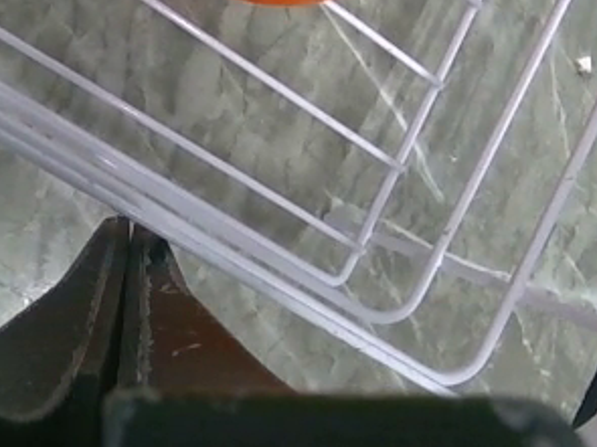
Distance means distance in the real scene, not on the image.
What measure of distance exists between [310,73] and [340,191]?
0.04 metres

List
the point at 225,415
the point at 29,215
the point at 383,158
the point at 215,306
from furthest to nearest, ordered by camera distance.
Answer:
the point at 383,158, the point at 215,306, the point at 29,215, the point at 225,415

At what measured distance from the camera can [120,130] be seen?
0.780 feet

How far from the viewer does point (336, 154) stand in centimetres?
27.6

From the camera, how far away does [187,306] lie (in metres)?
0.10

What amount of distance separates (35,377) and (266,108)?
192 millimetres

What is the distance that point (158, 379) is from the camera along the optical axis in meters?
0.08

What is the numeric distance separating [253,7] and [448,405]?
0.759ft

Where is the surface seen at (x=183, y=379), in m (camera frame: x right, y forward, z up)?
(-0.011, 0.079, -0.015)

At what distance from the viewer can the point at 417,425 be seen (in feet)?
0.11

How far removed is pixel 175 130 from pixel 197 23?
35mm

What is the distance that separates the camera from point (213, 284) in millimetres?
261

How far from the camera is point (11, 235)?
22.7 cm

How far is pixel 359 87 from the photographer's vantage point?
276mm

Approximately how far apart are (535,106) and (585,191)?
0.140 feet

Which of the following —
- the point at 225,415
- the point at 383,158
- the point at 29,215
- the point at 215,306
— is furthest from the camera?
the point at 383,158

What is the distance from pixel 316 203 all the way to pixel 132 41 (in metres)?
0.08

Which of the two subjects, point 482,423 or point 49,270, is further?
point 49,270

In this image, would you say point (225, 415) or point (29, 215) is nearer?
point (225, 415)

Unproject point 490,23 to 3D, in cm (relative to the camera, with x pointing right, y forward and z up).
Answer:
(7.0, 29.9, 7.4)

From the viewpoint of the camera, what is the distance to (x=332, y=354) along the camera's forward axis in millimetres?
287

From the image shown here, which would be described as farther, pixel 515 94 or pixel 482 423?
pixel 515 94

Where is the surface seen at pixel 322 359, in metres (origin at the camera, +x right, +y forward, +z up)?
(0.007, 0.285, -0.046)
